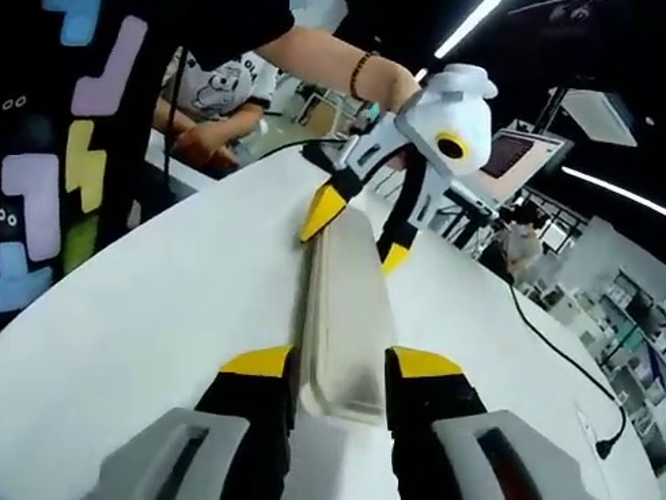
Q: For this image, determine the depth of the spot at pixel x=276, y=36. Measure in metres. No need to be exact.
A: 0.29 m
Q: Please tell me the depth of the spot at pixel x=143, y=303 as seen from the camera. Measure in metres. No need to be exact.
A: 0.12 m
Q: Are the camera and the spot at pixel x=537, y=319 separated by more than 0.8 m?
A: No
